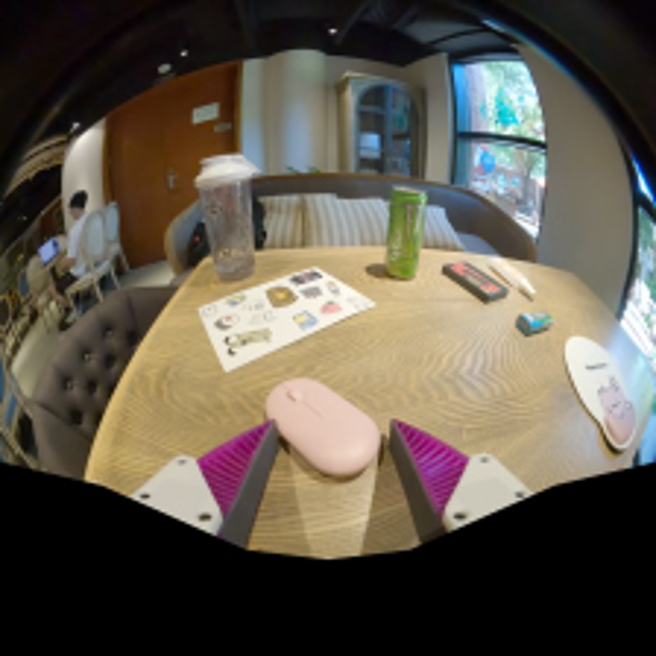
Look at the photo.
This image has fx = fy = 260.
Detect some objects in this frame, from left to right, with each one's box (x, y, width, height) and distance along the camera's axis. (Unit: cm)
1. clear plastic cup: [196, 155, 62, 126]; 30.7 cm
2. white sticker sheet: [199, 266, 176, 106]; 31.2 cm
3. striped cushion: [258, 193, 47, 56]; 119.6 cm
4. striped cushion: [305, 196, 85, 50]; 107.6 cm
5. green drink can: [387, 187, 41, 91]; 36.9 cm
6. striped cushion: [425, 205, 41, 47]; 108.3 cm
7. black rectangular box: [442, 264, 65, 38]; 37.9 cm
8. white pen: [489, 258, 47, 41]; 44.2 cm
9. small blue battery: [515, 313, 39, 24]; 28.9 cm

